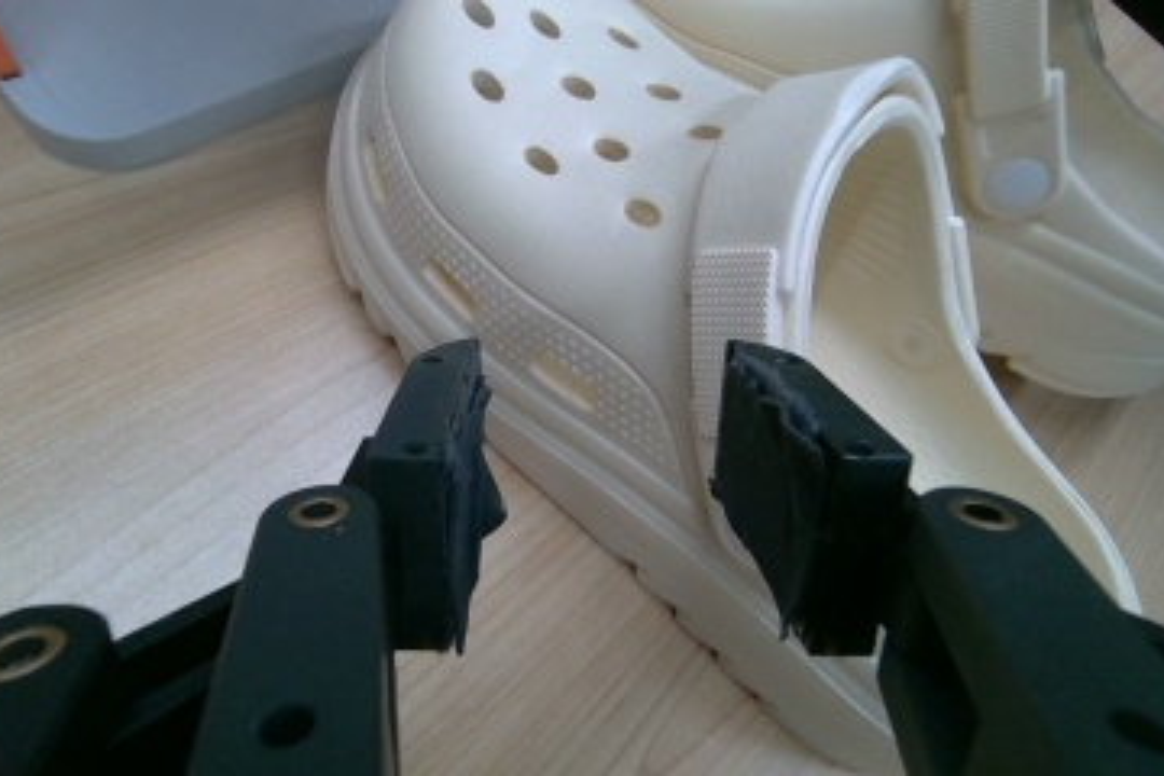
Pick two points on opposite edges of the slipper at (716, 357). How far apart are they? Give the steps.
Actual span: about 12.3 cm
Edges: (565, 509), (936, 139)
Span in the image = sqrt((936 - 565)^2 + (509 - 139)^2) = 524 px
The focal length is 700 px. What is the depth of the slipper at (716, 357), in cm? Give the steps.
Depth = focal length * actual span / span in the image = 700 * 12.3 / 524 = 16.4 cm
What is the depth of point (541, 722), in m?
0.169
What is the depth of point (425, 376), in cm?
9.5
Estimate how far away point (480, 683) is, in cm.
16.9
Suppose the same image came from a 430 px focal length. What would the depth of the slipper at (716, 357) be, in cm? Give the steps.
Depth = focal length * actual span / span in the image = 430 * 12.3 / 524 = 10.1 cm
